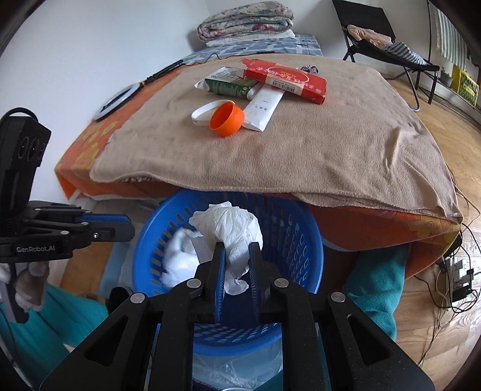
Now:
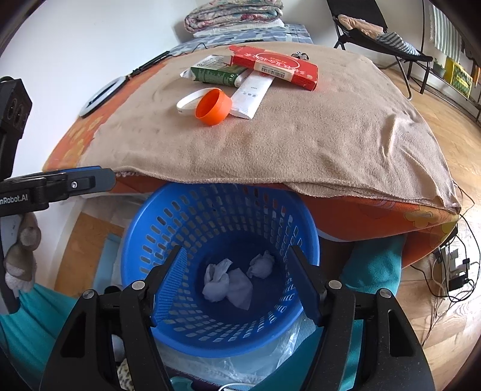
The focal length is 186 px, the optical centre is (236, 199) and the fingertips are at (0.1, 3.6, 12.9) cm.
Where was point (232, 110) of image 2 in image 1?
[244, 122]
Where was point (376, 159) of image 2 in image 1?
[379, 171]
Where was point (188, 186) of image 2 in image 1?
[200, 193]
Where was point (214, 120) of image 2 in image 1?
[227, 132]
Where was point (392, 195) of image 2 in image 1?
[393, 206]
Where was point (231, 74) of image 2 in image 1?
[243, 87]
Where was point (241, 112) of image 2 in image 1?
[253, 124]
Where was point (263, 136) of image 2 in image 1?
[273, 148]
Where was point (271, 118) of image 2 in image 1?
[281, 131]
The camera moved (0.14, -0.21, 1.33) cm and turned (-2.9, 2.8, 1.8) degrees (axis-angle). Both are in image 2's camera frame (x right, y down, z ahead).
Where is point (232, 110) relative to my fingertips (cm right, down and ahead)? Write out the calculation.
Same point in image 1: (244, 122)
Lens distortion: small
With the camera's turn undone = (244, 122) rotated by (2.9, -2.8, -1.8) degrees = (232, 111)
Shift in y = 111 - 110 = 1 px, too small to triangulate
Estimated depth ~ 21.2 cm
Right of the camera ~ -0.6 cm
Down from the camera ~ -11.2 cm
From the fingertips = (right, down, depth) - fingertips = (-0.6, -11.2, 21.2) - (0.1, 3.6, 12.9) = (-0.7, -14.8, 8.3) cm
If I closed now, would that point be between the fingertips? no
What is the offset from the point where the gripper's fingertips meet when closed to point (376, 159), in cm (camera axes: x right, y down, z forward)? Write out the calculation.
Same point in image 1: (379, 171)
Lens distortion: too large to triangulate
Estimated depth ~ 15.8 cm
Right of the camera ~ 15.4 cm
Down from the camera ~ -4.5 cm
From the fingertips = (right, down, depth) - fingertips = (15.4, -4.5, 15.8) - (0.1, 3.6, 12.9) = (15.3, -8.1, 2.9) cm
If I closed now, would that point be between the fingertips? no
